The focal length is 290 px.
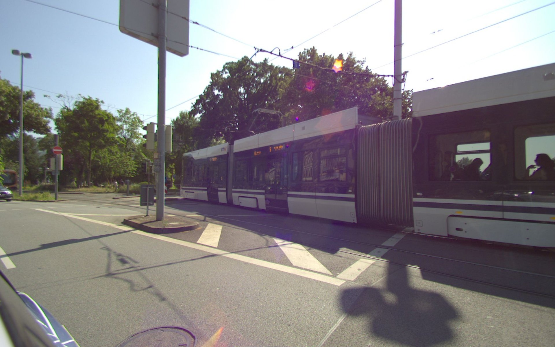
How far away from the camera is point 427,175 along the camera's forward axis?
22.7 ft

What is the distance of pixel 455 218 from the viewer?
637cm

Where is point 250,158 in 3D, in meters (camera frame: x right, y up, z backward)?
(-1.12, 0.66, -14.12)

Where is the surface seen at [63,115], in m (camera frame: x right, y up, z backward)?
(-33.98, 9.05, -46.79)

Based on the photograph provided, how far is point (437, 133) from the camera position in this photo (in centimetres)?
667

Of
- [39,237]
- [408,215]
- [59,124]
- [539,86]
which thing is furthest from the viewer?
[59,124]

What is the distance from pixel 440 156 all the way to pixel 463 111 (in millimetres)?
1047

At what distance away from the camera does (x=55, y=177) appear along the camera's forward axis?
64.6 meters

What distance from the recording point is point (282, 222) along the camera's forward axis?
1074 centimetres

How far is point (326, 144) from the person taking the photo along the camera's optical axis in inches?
380

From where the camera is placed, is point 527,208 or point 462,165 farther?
point 462,165

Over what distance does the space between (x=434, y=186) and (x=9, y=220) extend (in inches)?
640

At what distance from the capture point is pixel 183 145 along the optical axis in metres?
67.6

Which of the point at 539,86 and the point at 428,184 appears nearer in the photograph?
the point at 539,86

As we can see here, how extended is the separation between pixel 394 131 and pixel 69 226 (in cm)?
1118

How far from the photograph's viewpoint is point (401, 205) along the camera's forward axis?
7.45 m

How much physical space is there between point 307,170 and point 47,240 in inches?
331

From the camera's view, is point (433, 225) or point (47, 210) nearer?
point (433, 225)

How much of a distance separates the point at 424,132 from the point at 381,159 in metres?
1.31

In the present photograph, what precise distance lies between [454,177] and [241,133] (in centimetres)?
3575

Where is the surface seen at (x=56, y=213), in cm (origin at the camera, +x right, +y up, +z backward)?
(-1128, -209, -1502)

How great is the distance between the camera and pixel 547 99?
212 inches

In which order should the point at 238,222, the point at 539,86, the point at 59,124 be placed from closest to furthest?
the point at 539,86
the point at 238,222
the point at 59,124
